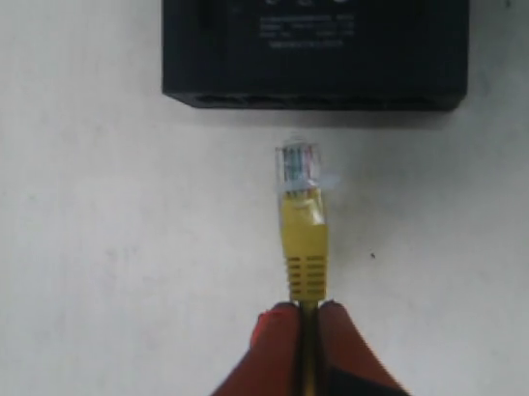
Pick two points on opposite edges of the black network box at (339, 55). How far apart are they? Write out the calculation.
Physical size ≈ 7.8 cm
Endpoints: (163, 55), (467, 55)
Apparent size = 467 − 163 = 304 px
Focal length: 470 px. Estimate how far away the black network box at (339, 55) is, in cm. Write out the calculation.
Distance from the camera = focal length × physical size ÷ apparent size = 470 × 7.8 ÷ 304 = 12.1 cm
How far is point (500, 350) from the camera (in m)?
0.140
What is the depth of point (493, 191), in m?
0.139
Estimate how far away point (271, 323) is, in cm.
10.3
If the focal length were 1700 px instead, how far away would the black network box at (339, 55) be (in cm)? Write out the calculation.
Distance from the camera = focal length × physical size ÷ apparent size = 1700 × 7.8 ÷ 304 = 43.6 cm
